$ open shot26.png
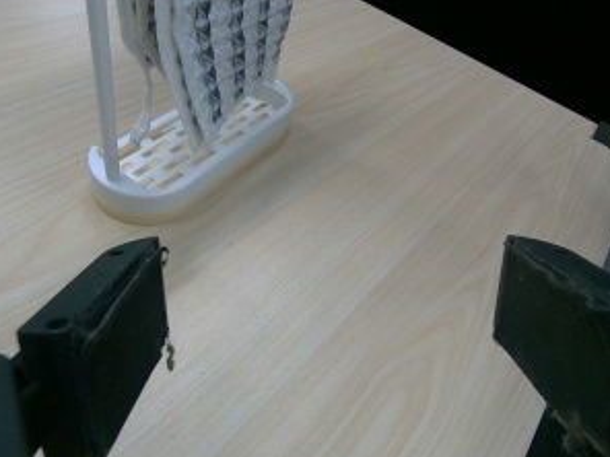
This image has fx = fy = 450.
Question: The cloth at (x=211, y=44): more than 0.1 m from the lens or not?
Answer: yes

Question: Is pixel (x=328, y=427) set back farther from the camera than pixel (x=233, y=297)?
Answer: no

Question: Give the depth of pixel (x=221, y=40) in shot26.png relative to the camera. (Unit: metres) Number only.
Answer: 0.220

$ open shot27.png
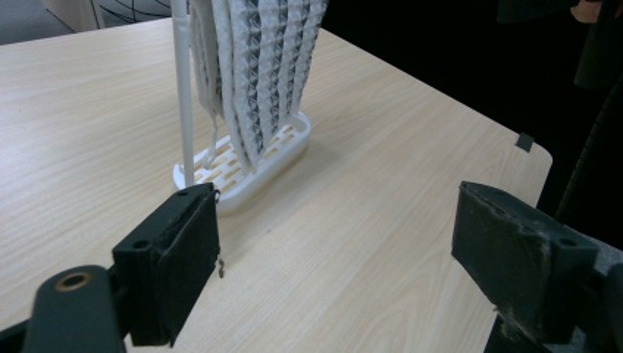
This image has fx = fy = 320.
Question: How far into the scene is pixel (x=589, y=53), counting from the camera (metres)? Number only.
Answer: 0.242

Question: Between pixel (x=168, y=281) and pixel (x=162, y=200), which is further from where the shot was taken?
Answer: pixel (x=162, y=200)

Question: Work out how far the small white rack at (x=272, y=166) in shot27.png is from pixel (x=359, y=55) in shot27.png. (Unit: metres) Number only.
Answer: 0.359

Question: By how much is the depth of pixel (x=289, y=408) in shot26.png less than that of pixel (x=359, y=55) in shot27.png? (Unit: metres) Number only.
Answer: 0.362

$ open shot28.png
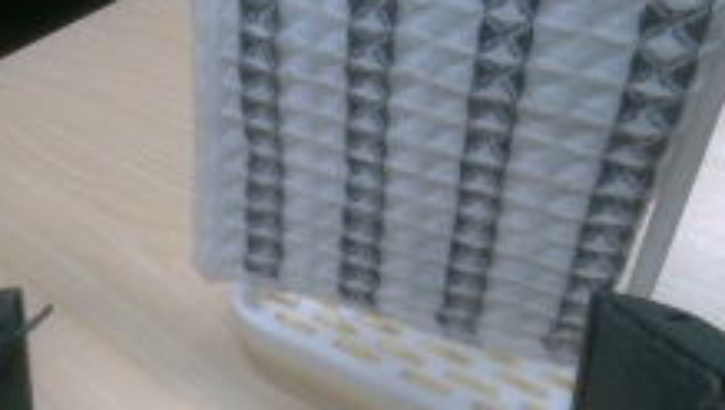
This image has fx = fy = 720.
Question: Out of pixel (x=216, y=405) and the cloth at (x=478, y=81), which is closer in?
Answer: cloth at (x=478, y=81)

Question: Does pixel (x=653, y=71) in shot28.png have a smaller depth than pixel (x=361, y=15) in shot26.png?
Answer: yes

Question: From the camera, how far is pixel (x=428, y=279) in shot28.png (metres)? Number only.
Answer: 0.245

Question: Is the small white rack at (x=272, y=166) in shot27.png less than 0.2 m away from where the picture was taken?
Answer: no

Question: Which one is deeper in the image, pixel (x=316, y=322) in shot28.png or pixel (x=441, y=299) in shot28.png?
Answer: pixel (x=316, y=322) in shot28.png

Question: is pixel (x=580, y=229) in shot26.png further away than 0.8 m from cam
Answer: no

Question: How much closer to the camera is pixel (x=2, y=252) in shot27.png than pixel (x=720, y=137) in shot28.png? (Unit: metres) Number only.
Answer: 0.220

